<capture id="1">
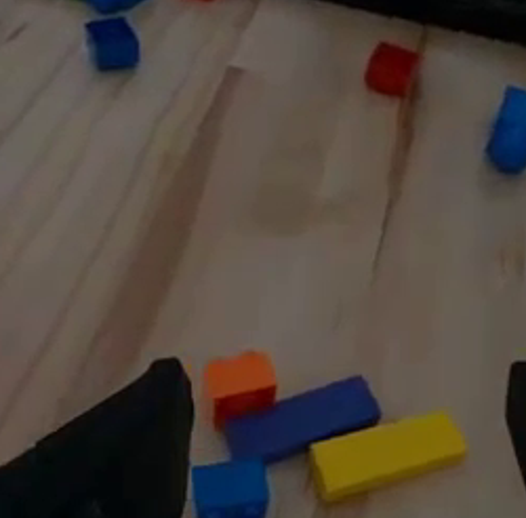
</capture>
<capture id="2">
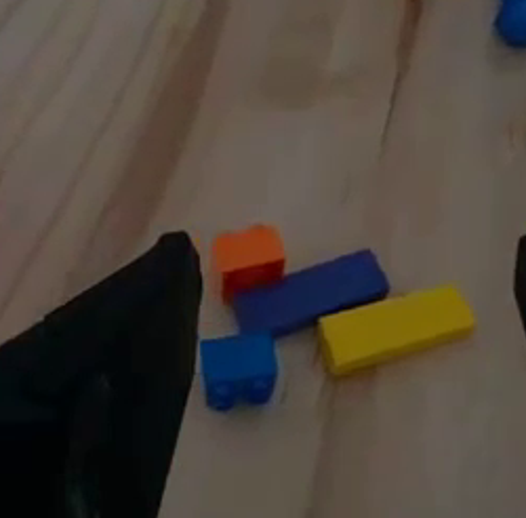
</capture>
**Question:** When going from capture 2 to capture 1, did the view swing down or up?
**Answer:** up

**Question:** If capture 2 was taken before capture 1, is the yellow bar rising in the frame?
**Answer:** no

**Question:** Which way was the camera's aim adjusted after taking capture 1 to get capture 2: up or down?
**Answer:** down

